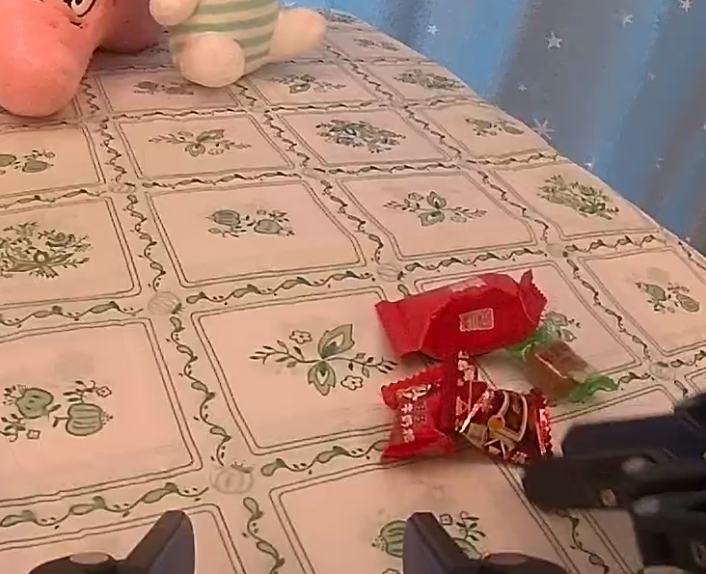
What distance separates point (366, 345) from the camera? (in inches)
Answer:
11.0 inches
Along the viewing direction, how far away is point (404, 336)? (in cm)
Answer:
27.7 centimeters
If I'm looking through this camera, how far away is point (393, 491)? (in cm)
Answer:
22.5 centimeters
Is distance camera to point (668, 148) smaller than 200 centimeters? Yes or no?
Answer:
Yes
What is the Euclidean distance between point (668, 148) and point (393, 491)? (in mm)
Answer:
900 millimeters
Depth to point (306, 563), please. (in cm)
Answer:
19.7 centimeters
